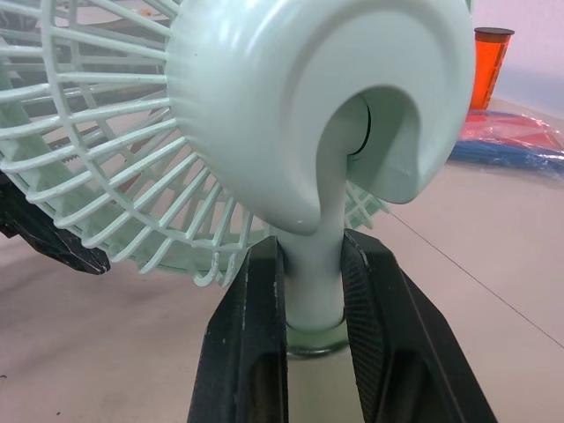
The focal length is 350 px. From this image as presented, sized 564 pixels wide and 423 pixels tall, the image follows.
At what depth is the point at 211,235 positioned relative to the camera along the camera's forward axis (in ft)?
0.296

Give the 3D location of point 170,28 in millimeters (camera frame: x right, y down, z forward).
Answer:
(-21, -35, 65)

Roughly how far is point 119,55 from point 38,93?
17 millimetres

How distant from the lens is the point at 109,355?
0.671ft

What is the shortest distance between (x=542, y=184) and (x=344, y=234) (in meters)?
0.363

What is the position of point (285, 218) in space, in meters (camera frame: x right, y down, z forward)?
(0.000, 0.001, 0.064)

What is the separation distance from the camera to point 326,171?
73 mm

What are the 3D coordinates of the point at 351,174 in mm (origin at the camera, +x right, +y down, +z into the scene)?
(16, -9, 81)

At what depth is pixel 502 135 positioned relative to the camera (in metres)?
0.383

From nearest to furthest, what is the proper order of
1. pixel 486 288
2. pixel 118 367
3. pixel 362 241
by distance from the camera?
pixel 362 241, pixel 118 367, pixel 486 288

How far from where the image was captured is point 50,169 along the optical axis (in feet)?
0.246

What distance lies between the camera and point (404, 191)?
71mm

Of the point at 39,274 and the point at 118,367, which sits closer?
the point at 118,367

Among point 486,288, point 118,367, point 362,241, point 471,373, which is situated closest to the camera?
point 471,373

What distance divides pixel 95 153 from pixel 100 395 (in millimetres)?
169

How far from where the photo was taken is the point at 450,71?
0.059 meters

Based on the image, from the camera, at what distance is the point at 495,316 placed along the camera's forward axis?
221 mm

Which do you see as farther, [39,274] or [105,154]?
[39,274]

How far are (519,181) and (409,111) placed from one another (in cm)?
37.2

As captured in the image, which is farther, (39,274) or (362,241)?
(39,274)

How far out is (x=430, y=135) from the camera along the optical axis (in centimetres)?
6.3

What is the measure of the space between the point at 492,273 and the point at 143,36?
0.269m
